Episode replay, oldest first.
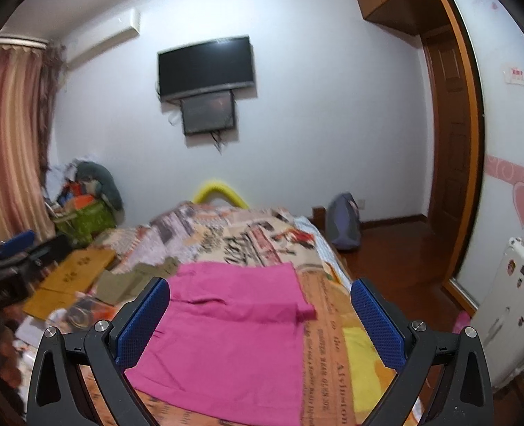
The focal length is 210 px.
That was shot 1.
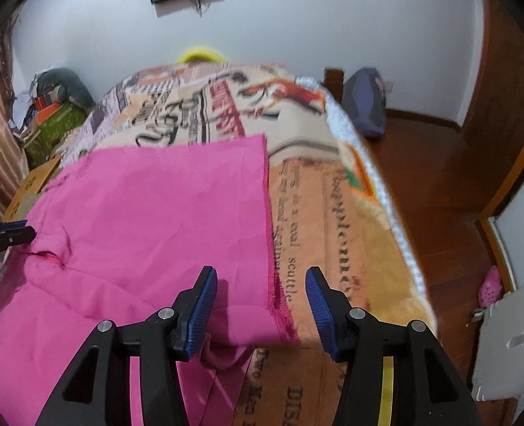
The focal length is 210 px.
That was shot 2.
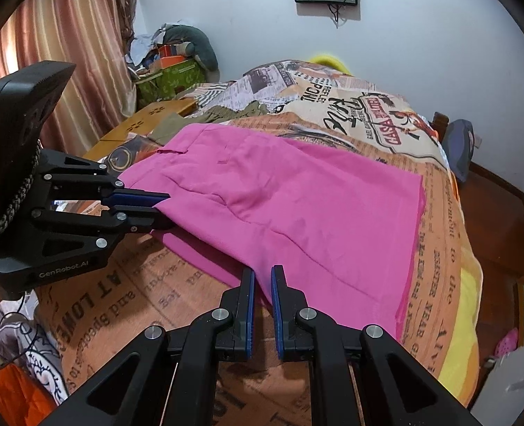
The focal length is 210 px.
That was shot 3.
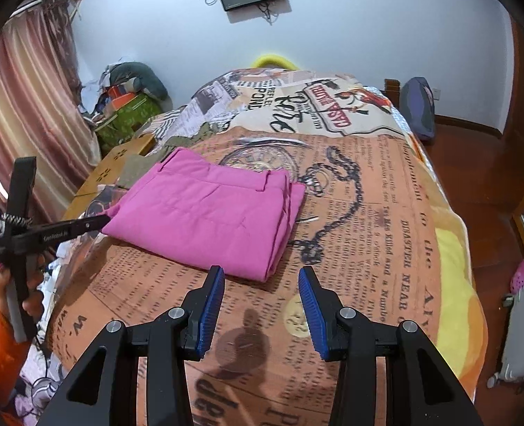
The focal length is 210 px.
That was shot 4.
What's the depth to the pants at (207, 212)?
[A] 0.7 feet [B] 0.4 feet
[A] 0.7 feet
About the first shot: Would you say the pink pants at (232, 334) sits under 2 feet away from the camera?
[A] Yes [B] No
[A] Yes
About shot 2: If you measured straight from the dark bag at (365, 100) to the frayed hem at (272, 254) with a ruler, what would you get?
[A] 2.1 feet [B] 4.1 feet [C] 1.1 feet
[B] 4.1 feet
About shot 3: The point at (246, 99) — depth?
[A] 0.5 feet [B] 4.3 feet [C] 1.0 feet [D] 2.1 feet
[D] 2.1 feet
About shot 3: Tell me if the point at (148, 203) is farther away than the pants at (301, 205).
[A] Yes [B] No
[B] No
